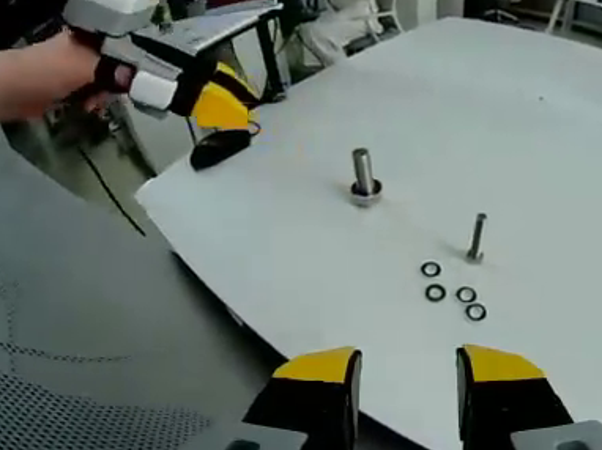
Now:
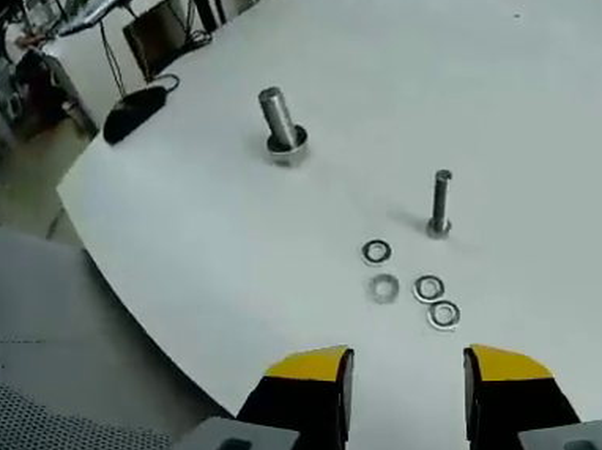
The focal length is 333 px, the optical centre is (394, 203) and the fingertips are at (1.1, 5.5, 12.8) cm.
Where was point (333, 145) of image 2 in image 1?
[400, 190]
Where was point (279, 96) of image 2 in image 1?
[367, 155]
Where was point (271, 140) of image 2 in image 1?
[355, 186]
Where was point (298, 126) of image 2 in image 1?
[375, 180]
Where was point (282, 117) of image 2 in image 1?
[367, 171]
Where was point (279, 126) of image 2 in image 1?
[363, 177]
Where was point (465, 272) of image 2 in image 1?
[492, 286]
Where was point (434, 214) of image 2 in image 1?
[472, 246]
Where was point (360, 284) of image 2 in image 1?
[418, 290]
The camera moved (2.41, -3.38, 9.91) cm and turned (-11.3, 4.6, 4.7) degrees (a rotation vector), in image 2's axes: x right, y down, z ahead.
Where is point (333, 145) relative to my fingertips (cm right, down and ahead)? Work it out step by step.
In image 1: (400, 190)
Lens distortion: small
Without the rotation = (400, 190) rotated by (11.3, -4.6, -4.7) degrees = (369, 123)
Parallax in x = 369 − 333 = 36 px
Pixels from centre = 369 − 394 = -25 px
Depth = (focal length × move right − pixels from centre × move ahead) ÷ parallax = (333 × 2.41 − (-25) × 9.91) ÷ 36 = (802.53 − (-247.75)) ÷ 36 = 1050.28 ÷ 36 = 29.2 cm
Right of the camera = (x − centre x) × depth ÷ focal length = (333 − 394) × 29.2 ÷ 333 = -5.3 cm
Down from the camera = (y − centre y) × depth ÷ focal length = (145 − 203) × 29.2 ÷ 333 = -5.1 cm
Offset = (right, down, depth) − fingertips = (-5.3, -5.1, 29.2) − (1.1, 5.5, 12.8) = (-6.4, -10.6, 16.4) cm
If I closed now, would that point be between the fingertips? no
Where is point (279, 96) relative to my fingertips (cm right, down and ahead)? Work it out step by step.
In image 1: (367, 155)
Lens distortion: too large to triangulate
Depth ≈ 23.2 cm
Right of the camera ≈ -8.7 cm
Down from the camera ≈ -8.1 cm
Offset = (right, down, depth) − fingertips = (-8.7, -8.1, 23.2) − (1.1, 5.5, 12.8) = (-9.8, -13.6, 10.4) cm
If I closed now, would that point be between the fingertips? no
